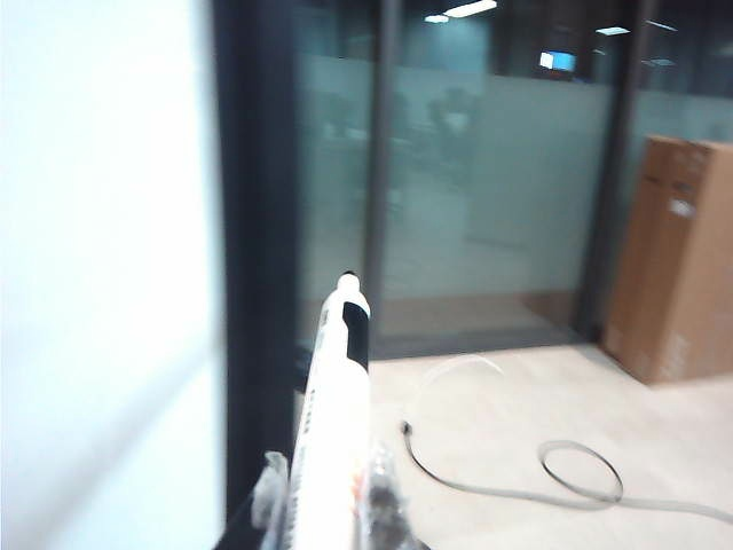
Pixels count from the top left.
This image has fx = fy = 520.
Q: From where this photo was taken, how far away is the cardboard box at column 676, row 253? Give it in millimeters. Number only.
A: 2100
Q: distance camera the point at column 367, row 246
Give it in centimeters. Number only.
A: 202.1
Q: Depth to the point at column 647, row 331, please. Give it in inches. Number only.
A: 88.8
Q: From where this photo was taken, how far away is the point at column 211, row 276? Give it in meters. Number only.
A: 0.222
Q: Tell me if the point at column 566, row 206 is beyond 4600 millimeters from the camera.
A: nope
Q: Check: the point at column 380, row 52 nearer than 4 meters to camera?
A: yep
